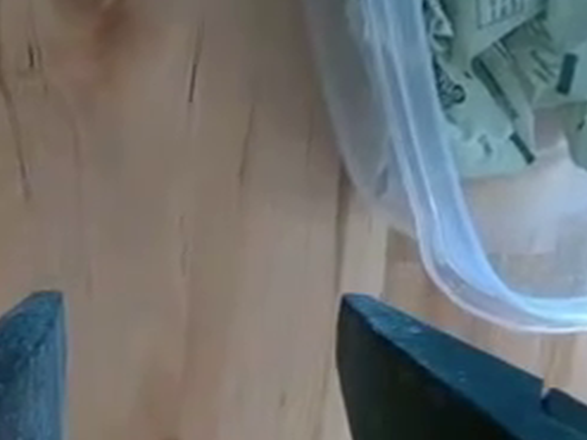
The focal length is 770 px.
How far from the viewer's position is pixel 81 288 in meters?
0.147

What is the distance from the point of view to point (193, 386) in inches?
6.36

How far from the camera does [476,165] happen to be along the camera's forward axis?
0.513 ft

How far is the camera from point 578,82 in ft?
0.449

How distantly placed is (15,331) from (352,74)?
9.8 cm

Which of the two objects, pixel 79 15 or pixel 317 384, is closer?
pixel 79 15

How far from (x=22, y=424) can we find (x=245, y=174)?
89 mm

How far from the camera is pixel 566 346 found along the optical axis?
0.202 metres

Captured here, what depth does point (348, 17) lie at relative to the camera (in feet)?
0.526

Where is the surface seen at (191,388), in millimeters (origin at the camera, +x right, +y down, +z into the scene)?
(-22, 35, 161)

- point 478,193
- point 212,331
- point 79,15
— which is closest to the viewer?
point 79,15

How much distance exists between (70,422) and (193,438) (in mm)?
27

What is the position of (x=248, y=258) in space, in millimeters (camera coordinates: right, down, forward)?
(-10, 8, 161)

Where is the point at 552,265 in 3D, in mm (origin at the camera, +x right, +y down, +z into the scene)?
(59, 10, 196)

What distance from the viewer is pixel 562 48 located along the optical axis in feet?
0.463

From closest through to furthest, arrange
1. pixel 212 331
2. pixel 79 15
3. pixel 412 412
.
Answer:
pixel 412 412
pixel 79 15
pixel 212 331

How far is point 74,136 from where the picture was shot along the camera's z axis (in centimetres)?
14.1

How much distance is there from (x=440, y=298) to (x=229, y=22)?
0.080 metres

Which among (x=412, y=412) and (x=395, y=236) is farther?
(x=395, y=236)

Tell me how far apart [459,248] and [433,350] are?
1.85 inches

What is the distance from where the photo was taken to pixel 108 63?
0.141 meters

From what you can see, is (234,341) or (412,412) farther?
(234,341)

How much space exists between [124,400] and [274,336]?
3.4 cm
